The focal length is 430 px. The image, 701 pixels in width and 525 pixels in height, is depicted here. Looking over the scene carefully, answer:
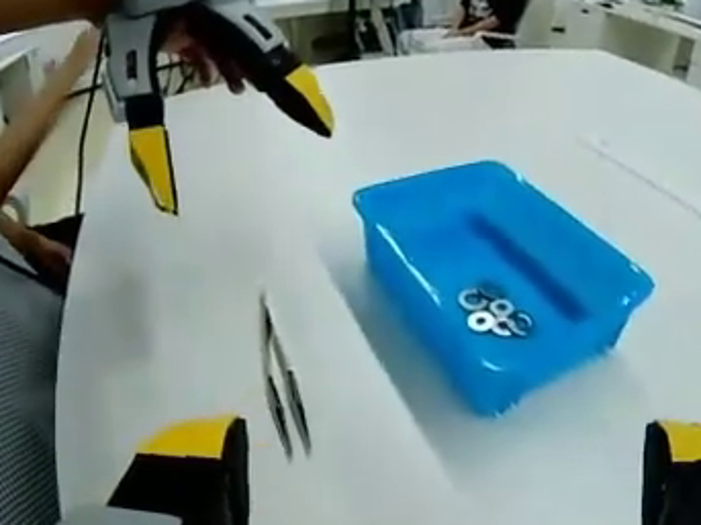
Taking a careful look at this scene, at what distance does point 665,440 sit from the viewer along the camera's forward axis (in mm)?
107

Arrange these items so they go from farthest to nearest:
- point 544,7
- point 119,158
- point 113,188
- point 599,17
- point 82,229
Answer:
1. point 544,7
2. point 599,17
3. point 119,158
4. point 113,188
5. point 82,229

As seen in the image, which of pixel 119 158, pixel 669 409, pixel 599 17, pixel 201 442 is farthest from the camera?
pixel 599 17

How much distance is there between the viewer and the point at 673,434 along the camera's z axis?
0.347 ft

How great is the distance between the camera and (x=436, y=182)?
12.25 inches

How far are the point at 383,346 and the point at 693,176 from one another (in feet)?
1.418

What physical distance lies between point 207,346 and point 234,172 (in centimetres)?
22.9

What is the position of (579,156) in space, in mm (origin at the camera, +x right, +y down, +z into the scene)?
(256, -121, 430)

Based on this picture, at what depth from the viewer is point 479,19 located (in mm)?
2012

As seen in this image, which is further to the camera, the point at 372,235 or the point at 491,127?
the point at 491,127

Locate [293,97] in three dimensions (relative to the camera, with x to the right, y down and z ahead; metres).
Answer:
(-0.040, -0.104, 0.263)

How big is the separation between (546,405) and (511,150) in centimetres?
32.4

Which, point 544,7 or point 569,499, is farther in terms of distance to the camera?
point 544,7

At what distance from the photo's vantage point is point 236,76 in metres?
0.275

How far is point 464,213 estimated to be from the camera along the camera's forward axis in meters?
0.336

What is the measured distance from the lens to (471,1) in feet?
6.495

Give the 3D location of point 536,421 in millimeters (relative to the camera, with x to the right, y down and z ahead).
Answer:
(93, 86, 202)

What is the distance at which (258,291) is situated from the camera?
299mm

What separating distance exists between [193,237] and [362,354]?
0.620ft

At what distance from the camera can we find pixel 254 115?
0.570 meters

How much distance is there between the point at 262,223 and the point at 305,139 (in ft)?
0.564

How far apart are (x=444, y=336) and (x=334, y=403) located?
0.070 meters
